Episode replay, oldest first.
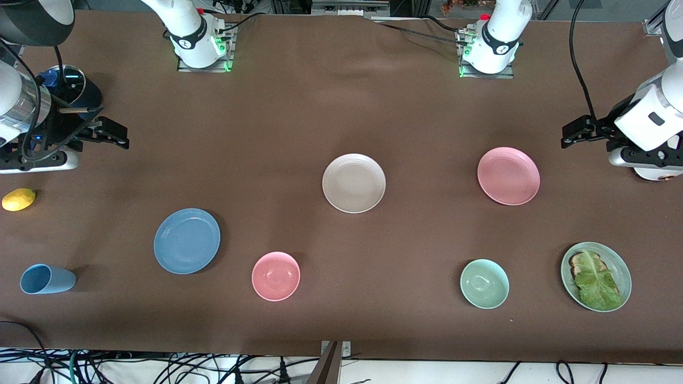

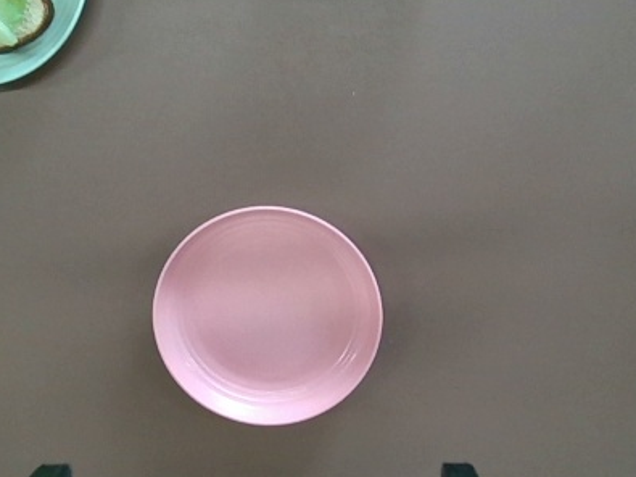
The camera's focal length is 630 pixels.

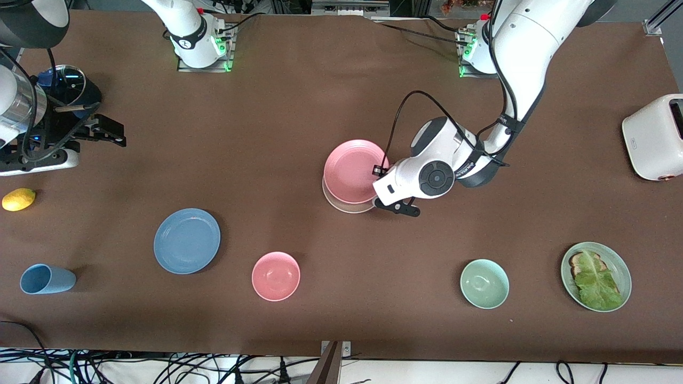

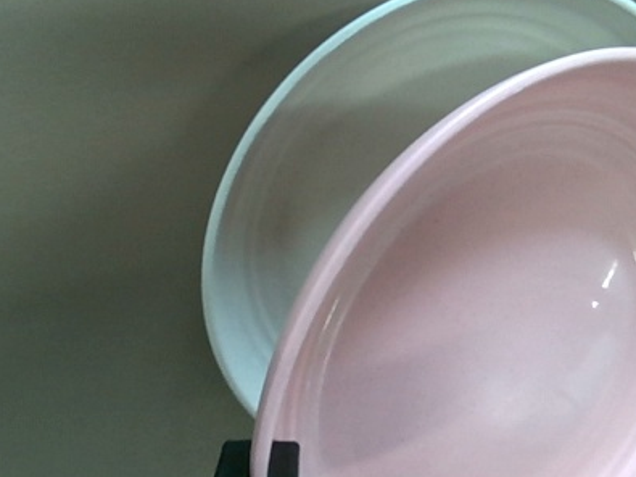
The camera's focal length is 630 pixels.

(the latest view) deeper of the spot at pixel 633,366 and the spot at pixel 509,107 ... The spot at pixel 633,366.
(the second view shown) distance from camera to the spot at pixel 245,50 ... 51.5 centimeters.
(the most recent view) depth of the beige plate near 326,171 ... 22.1 centimeters.
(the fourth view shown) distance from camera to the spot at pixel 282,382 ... 13.3 centimeters.
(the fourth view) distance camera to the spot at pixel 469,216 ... 17.7 centimeters.
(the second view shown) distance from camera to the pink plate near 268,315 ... 55.8 centimeters.
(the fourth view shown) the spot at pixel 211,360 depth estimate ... 24.5 centimeters.
